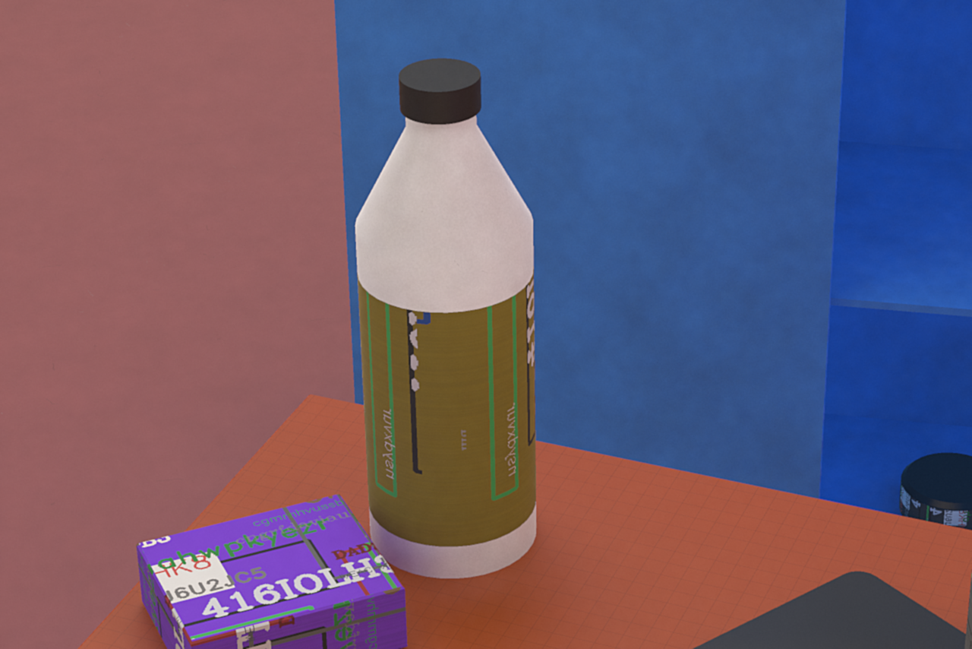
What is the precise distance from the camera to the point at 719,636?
37.58 inches

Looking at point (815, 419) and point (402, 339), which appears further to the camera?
point (815, 419)

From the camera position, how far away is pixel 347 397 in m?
2.33

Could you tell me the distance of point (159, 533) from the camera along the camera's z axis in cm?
214.7

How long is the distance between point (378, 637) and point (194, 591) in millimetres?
71

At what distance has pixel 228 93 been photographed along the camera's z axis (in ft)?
9.58

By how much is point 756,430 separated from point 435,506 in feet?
3.30

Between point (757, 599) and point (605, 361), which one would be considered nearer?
point (757, 599)

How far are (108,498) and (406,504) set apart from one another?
1.24m

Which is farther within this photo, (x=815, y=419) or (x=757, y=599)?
(x=815, y=419)

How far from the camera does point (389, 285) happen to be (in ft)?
3.11

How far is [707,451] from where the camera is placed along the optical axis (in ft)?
6.52

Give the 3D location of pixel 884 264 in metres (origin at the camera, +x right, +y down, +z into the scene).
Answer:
(0.304, -0.046, 1.960)

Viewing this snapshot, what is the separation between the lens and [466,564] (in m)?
1.00

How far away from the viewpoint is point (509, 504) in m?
1.00

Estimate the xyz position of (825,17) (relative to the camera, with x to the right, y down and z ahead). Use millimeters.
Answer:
(237, -214, 1791)

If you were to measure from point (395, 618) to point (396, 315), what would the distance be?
11.3cm
